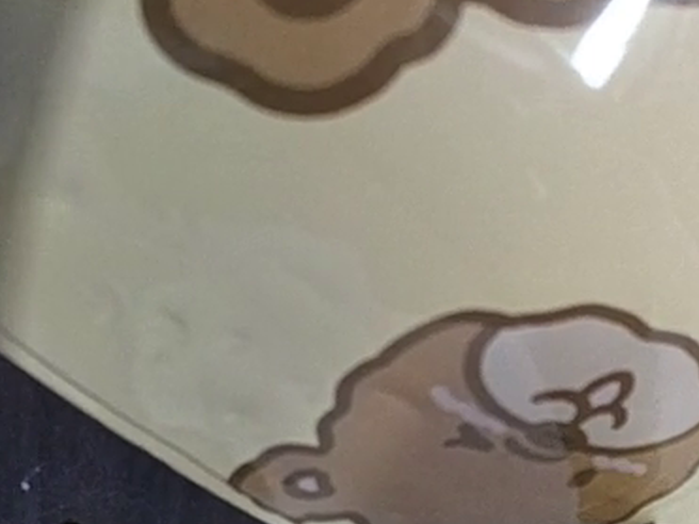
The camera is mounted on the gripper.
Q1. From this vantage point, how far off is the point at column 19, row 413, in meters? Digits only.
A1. 0.14

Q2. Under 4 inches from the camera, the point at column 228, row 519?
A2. No.

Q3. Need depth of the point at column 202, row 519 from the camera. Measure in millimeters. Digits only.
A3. 147

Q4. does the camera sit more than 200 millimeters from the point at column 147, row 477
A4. No.

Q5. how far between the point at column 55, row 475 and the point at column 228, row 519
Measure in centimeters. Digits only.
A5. 5

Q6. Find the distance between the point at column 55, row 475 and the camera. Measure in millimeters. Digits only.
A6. 143

